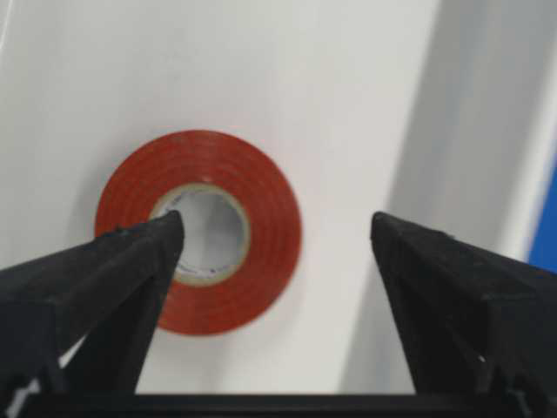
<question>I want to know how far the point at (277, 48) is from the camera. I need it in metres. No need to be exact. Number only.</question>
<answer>0.22</answer>
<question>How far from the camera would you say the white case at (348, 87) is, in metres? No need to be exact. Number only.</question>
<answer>0.22</answer>
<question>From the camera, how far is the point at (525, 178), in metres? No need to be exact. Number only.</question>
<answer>0.17</answer>
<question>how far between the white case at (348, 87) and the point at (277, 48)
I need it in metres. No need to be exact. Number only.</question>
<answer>0.03</answer>
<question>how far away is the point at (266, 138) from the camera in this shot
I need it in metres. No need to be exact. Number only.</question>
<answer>0.22</answer>
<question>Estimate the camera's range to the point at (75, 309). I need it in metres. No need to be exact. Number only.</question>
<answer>0.10</answer>
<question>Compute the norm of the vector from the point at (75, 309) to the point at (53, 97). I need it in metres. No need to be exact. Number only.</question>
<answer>0.15</answer>
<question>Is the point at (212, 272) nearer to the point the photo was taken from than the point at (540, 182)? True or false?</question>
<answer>False.</answer>
